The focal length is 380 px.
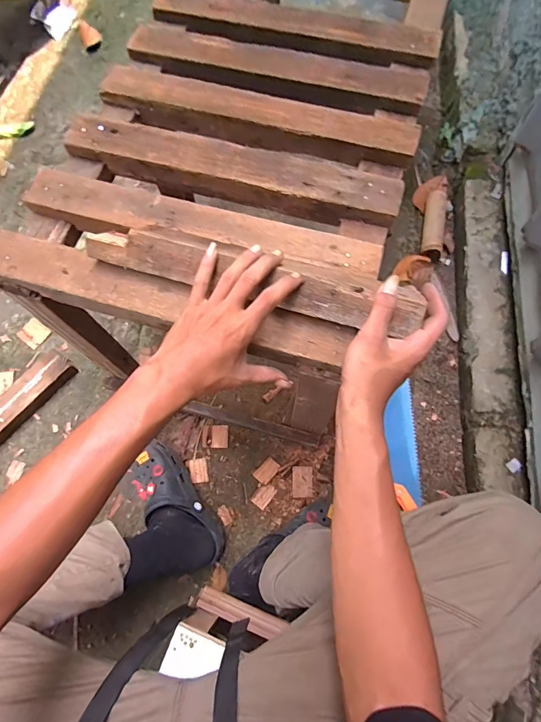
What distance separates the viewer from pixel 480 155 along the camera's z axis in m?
1.005

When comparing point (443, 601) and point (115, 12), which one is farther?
point (115, 12)

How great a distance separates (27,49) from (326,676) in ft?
6.043

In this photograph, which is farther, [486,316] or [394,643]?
[486,316]

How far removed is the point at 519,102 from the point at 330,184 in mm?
754

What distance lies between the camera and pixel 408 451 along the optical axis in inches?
31.20

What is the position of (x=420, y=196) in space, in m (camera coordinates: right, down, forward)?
(0.396, -0.431, 1.042)

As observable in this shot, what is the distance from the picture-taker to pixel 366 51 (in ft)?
2.032

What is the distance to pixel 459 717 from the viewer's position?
13.20 inches

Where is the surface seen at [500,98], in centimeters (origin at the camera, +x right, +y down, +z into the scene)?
(58.6, -66.6, 102.0)

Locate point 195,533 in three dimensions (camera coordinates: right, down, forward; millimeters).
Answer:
(-135, 310, 668)

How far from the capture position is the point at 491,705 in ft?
1.163

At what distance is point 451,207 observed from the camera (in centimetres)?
104.5

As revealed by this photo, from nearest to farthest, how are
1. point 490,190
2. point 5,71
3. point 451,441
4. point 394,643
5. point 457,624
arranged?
point 394,643, point 457,624, point 451,441, point 490,190, point 5,71

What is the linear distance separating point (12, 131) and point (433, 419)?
139.8cm

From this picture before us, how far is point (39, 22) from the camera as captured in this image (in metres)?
1.329

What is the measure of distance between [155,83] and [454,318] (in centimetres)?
75.2

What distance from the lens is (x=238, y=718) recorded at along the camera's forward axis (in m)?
0.368

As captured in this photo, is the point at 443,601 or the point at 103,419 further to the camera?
the point at 443,601

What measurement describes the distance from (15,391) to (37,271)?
0.468 m

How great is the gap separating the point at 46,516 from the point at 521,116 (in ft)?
3.891

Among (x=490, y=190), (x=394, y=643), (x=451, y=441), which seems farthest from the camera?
(x=490, y=190)

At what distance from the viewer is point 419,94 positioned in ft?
1.859
